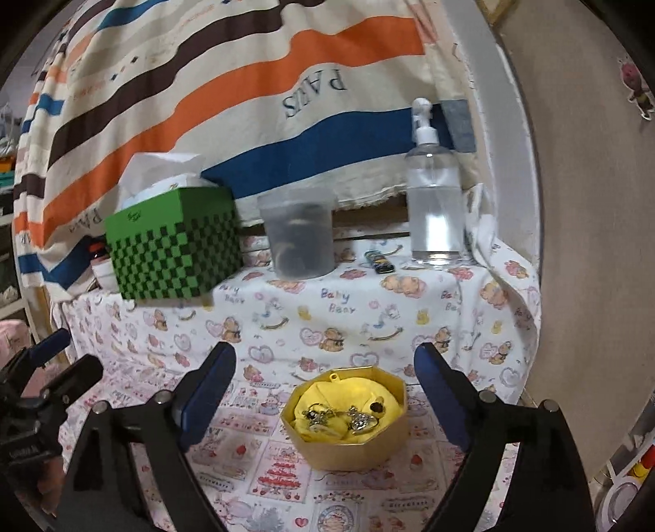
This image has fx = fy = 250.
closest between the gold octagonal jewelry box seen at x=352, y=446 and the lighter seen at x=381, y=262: gold octagonal jewelry box
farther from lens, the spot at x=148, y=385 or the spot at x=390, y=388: spot at x=148, y=385
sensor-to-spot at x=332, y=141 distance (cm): 27.5
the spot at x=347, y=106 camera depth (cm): 24.8
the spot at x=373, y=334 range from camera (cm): 26.8
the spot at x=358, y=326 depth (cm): 26.8
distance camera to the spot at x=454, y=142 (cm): 23.5
